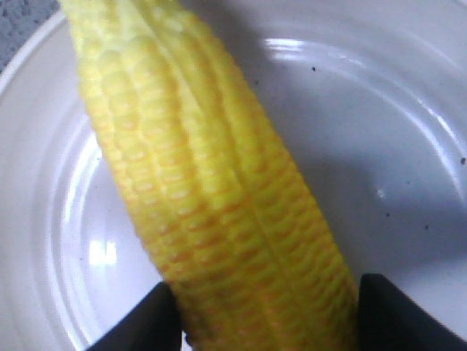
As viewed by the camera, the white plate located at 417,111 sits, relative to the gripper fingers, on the right.
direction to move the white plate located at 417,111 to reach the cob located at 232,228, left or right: left
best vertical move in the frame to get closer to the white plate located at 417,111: up
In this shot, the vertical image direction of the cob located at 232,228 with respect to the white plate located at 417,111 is down.
